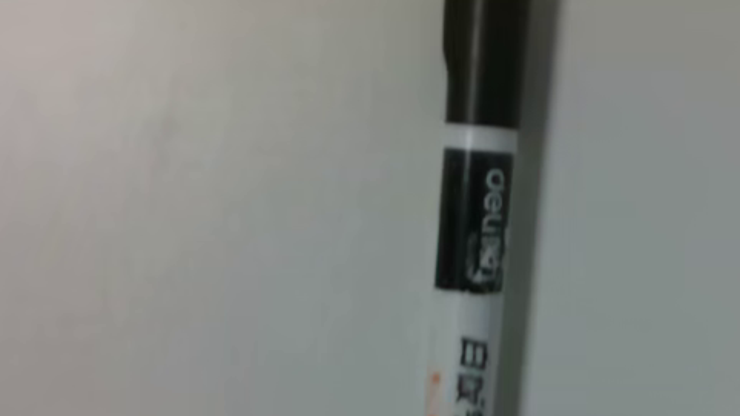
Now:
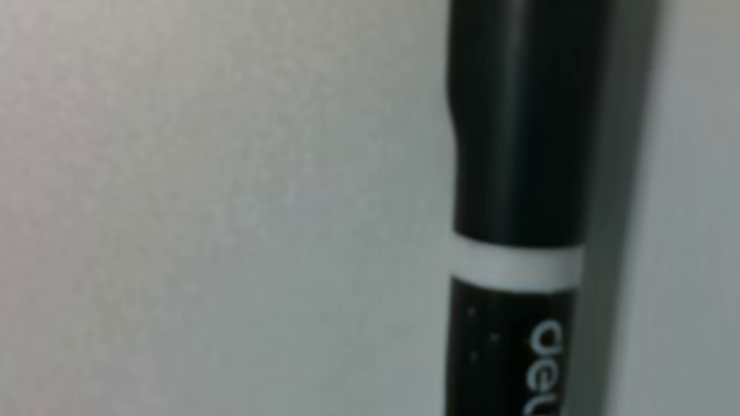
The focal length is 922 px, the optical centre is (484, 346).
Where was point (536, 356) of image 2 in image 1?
[489, 190]
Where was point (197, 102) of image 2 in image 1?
[304, 59]
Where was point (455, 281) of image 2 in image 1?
[446, 149]
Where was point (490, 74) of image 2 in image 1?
[465, 29]
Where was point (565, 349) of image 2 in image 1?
[506, 190]
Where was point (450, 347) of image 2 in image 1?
[442, 188]
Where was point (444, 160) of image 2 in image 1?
[442, 93]
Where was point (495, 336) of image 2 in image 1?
[466, 178]
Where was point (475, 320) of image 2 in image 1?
[456, 168]
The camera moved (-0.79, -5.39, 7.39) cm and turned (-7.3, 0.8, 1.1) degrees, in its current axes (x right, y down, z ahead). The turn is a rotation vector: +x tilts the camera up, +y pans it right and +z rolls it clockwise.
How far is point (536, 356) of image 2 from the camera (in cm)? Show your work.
In image 1: (489, 190)
Lens distortion: small
Without the rotation = (489, 190) rotated by (7.3, -0.8, -1.1) degrees = (472, 66)
Parallax in y = 66 − 356 = -290 px
Pixels from centre = 66 − 346 = -280 px
Depth = (focal length × move down − pixels from centre × move ahead) / parallax = (922 × (-5.39) − (-280) × 7.39) / (-290) = (-4969.58 − (-2069.2)) / (-290) = -2900.38 / (-290) = 10.0 cm
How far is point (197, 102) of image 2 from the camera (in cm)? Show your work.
In image 1: (304, 59)
Lens distortion: small
Without the rotation = (304, 59) rotated by (7.3, -0.8, -1.1) degrees = (274, -73)
Parallax in y = -73 − 102 = -175 px
Pixels from centre = -73 − 346 = -419 px
Depth = (focal length × move down − pixels from centre × move ahead) / parallax = (922 × (-5.39) − (-419) × 7.39) / (-175) = (-4969.58 − (-3096.41)) / (-175) = -1873.17 / (-175) = 10.7 cm
